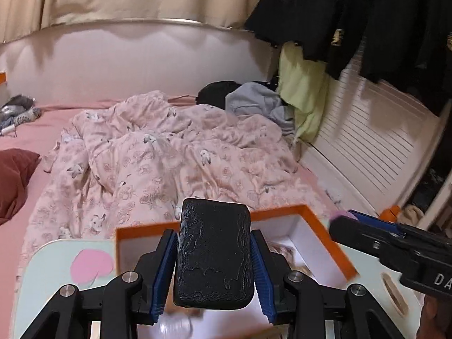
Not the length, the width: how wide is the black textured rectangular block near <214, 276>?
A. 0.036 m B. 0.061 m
A

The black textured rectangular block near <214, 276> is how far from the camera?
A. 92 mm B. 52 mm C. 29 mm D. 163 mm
A

